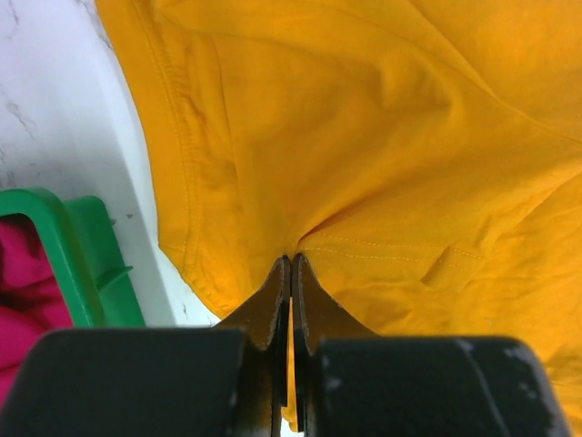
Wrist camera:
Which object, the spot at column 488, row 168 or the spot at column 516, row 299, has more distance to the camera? The spot at column 516, row 299
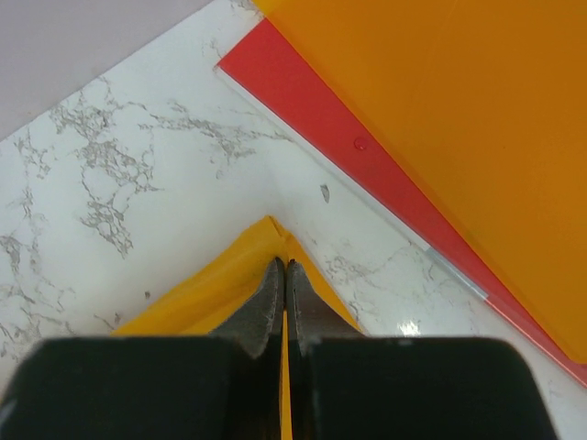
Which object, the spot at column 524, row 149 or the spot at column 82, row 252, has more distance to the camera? The spot at column 82, row 252
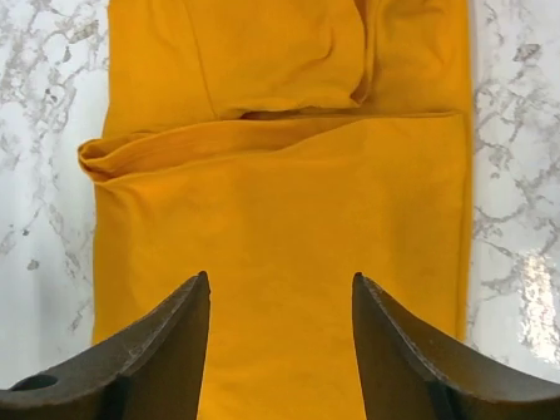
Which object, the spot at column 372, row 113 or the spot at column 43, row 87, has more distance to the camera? The spot at column 43, row 87
